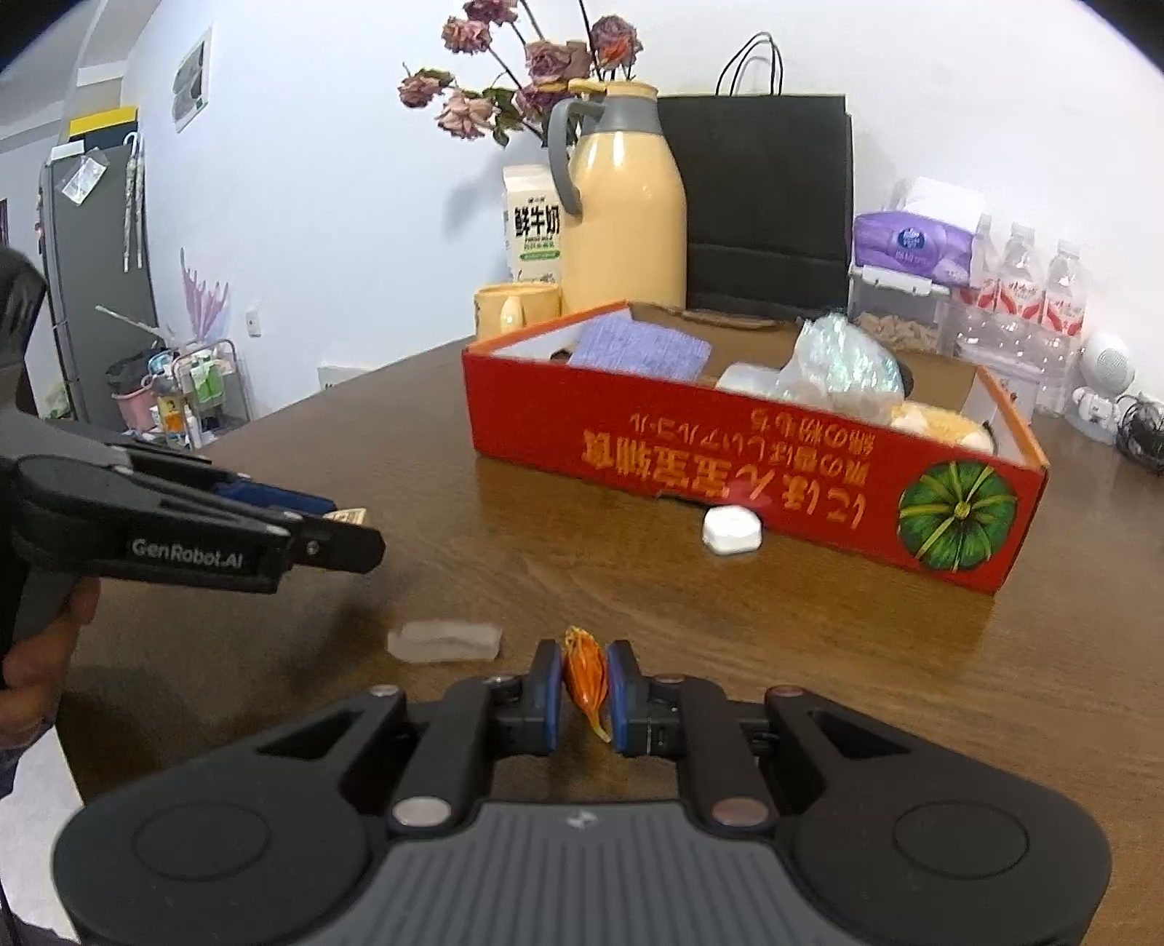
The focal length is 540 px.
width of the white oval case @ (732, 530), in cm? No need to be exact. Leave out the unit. 3
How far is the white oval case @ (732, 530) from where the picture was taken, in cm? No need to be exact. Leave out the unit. 25
